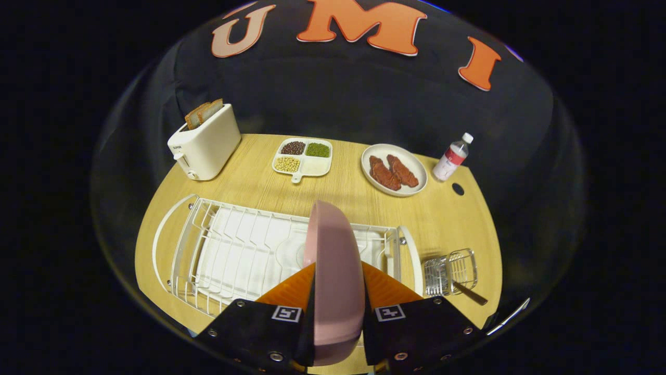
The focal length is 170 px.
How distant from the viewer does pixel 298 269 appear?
0.833ft

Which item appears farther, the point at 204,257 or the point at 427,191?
the point at 427,191

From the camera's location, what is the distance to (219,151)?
13.52 inches

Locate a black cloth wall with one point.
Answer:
[364, 104]

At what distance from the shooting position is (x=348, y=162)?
44.8 cm

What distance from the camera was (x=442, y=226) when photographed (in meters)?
0.356

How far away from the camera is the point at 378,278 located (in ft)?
0.349

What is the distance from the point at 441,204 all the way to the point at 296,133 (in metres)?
0.538

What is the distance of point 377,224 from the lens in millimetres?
341

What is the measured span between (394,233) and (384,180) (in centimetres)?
17.7

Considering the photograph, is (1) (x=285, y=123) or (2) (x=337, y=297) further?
(1) (x=285, y=123)

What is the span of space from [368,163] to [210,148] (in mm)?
404

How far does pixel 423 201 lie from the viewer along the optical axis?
0.396 m

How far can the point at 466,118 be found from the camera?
397 mm

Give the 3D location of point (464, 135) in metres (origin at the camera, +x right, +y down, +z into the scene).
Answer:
(0.325, -0.173, 0.324)

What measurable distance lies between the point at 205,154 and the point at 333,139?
1.376 feet

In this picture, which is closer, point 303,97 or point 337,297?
point 337,297

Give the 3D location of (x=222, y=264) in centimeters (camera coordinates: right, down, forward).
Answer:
(-20.9, 14.6, 22.9)
